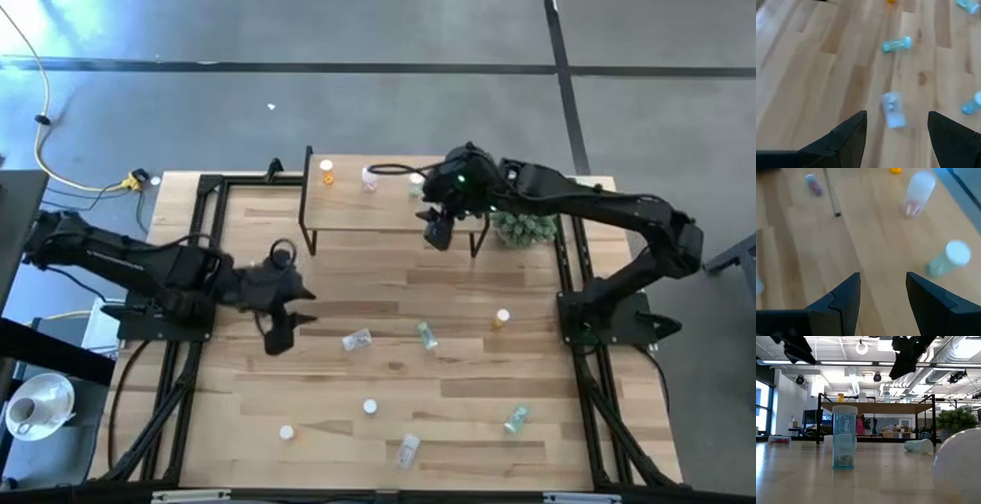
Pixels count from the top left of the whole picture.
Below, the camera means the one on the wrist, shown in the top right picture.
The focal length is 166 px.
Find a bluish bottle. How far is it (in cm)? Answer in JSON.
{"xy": [893, 109], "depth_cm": 29.8}
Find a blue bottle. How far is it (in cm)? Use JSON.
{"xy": [896, 44], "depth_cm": 37.5}
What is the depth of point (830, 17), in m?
0.413
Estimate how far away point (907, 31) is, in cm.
41.4
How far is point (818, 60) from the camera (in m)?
0.356
